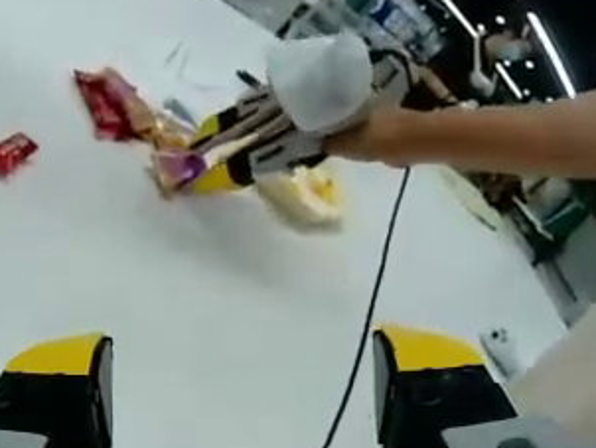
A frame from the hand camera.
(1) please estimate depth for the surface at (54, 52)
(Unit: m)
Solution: Approximately 0.383 metres.
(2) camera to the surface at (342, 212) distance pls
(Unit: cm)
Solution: Approximately 62.5 centimetres.
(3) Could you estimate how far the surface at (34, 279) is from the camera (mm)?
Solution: Approximately 237 millimetres.
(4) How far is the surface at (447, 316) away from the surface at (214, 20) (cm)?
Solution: Approximately 77.5 centimetres.
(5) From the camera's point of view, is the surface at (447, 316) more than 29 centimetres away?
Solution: Yes.
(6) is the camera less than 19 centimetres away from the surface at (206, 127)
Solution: No.
